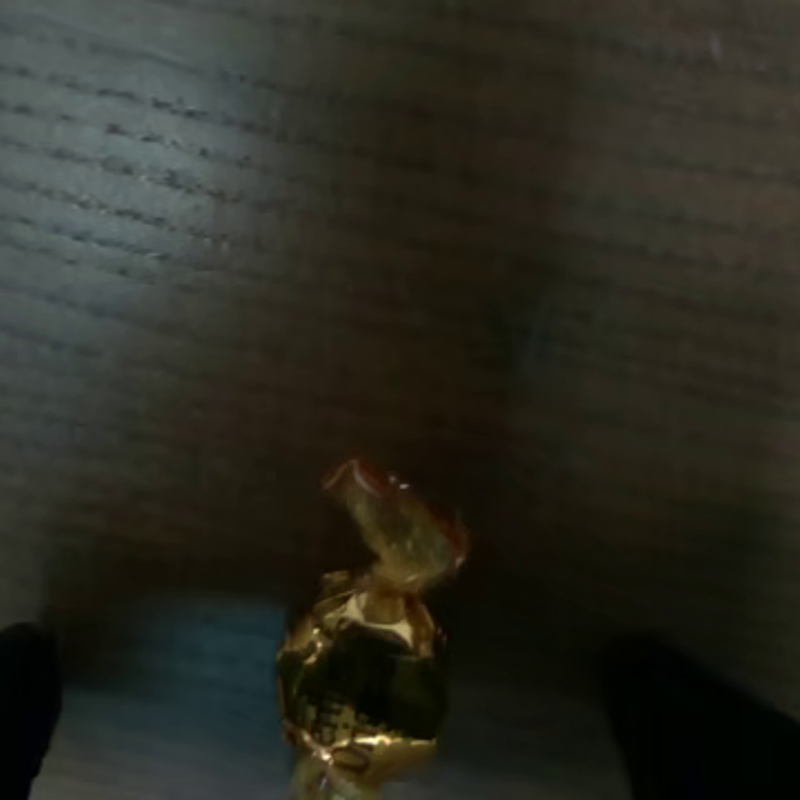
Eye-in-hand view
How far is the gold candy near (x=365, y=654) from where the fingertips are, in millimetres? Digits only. 17
